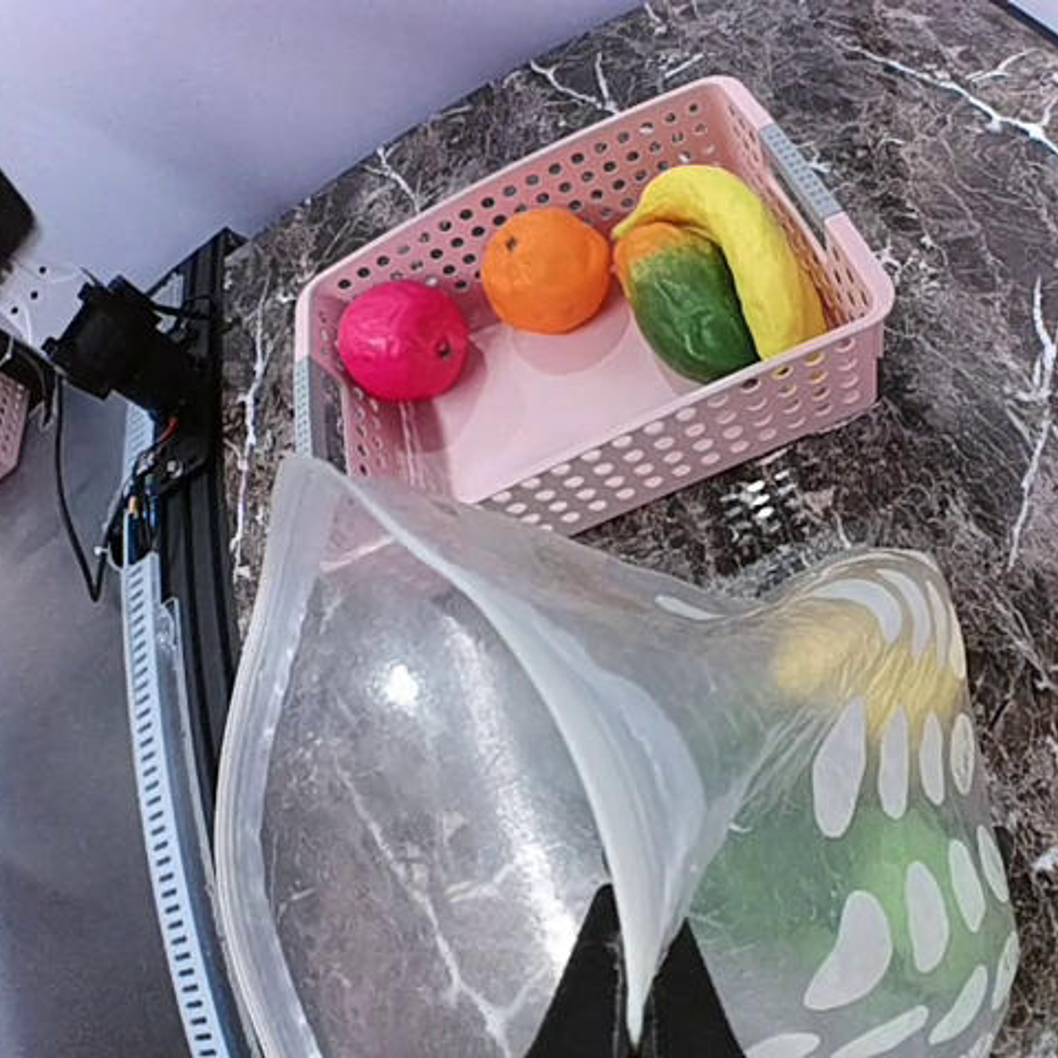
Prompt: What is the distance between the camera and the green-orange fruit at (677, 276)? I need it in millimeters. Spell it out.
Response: Three hundred sixty-seven millimetres.

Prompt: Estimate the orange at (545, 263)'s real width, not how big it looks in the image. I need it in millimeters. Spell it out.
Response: Seventy-one millimetres.

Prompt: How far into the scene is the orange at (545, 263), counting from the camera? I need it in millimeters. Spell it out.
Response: Three hundred ninety-two millimetres.

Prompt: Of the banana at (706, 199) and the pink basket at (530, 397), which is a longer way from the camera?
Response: The pink basket.

